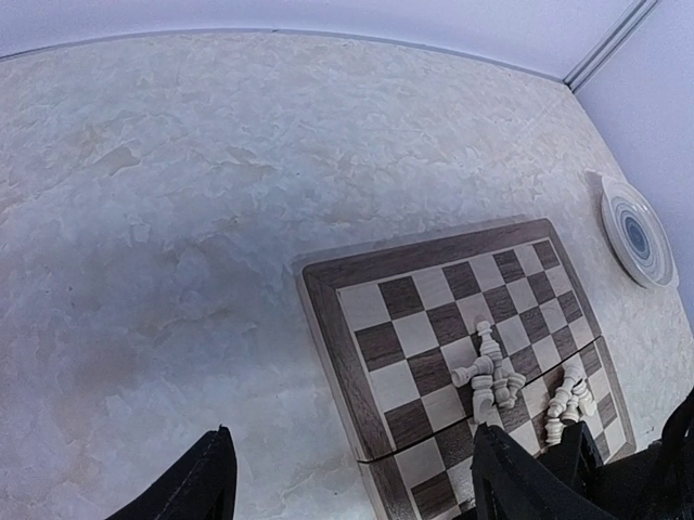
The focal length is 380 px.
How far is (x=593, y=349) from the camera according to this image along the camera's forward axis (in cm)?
33.1

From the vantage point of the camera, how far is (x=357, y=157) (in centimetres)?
36.5

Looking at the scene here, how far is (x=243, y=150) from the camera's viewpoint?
0.329m

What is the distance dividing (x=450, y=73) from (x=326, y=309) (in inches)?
16.36

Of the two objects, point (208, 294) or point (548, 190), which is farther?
point (548, 190)

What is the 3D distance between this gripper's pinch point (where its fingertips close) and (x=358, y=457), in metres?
0.171

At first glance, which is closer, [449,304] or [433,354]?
[433,354]

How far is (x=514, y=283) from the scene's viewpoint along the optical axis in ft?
1.080

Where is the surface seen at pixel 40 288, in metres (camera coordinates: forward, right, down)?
(0.223, -0.231, 0.021)

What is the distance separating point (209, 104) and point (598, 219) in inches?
20.64

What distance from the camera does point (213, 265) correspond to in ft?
0.907

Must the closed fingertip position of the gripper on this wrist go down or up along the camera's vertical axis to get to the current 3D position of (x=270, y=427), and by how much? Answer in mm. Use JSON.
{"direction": "down", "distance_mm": 63}

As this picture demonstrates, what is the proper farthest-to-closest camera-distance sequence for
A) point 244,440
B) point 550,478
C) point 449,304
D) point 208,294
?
point 449,304
point 208,294
point 244,440
point 550,478

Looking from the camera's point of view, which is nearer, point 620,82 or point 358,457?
point 358,457

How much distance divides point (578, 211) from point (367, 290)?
1.192 feet

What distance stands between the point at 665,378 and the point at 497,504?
21.01 inches

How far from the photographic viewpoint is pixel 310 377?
0.265 m

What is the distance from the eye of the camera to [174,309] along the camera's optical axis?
0.254m

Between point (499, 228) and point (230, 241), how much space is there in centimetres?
24.8

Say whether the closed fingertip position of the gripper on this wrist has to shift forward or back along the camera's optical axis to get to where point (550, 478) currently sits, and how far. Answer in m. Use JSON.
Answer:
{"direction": "back", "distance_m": 0.031}

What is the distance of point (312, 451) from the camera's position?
243mm

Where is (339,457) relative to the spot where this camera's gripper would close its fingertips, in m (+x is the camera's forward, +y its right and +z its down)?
(0.152, -0.007, 0.088)

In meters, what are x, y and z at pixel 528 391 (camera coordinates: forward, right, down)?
(0.286, 0.152, 0.110)

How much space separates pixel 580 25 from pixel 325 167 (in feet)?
2.001

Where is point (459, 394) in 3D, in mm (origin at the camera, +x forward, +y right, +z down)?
(266, 83, 100)

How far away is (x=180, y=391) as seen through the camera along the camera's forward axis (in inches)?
9.15

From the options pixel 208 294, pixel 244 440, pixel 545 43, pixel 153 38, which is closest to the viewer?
pixel 244 440
